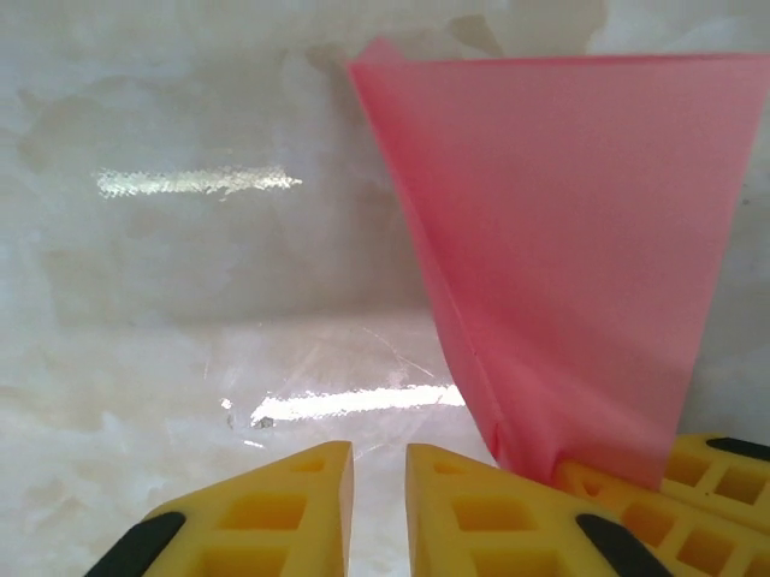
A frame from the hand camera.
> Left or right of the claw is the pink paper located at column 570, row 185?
Right.
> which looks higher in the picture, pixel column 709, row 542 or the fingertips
The fingertips.
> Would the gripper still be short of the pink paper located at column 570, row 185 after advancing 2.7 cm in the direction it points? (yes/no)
Yes.
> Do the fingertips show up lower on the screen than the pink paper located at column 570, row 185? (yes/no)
Yes.
